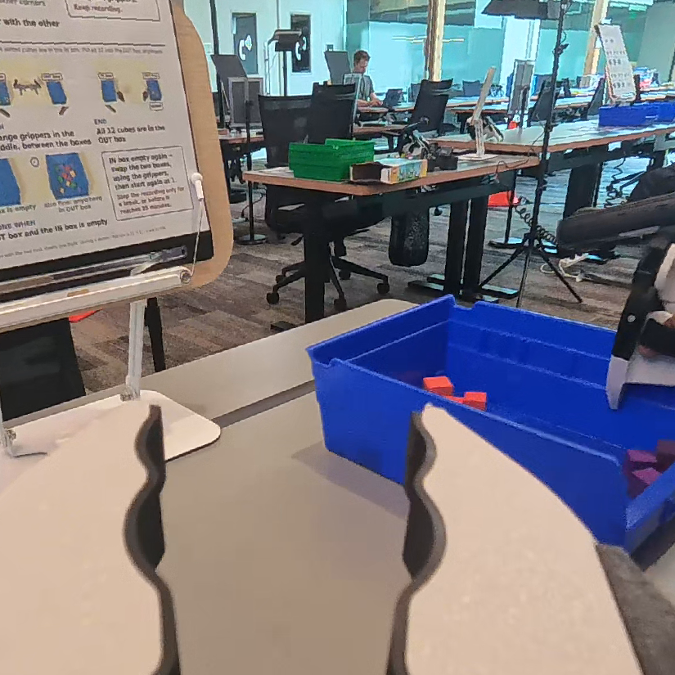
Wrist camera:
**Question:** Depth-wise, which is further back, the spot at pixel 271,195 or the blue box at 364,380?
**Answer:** the spot at pixel 271,195

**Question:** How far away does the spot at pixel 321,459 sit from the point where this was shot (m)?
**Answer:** ~0.603 m

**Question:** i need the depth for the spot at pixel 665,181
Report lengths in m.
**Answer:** ~3.834 m

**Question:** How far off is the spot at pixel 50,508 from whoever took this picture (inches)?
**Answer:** ~3.5 in

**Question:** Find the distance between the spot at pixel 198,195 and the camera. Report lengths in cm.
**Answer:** ~62.8 cm

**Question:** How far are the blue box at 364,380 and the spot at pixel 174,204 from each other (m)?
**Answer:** ~0.236 m

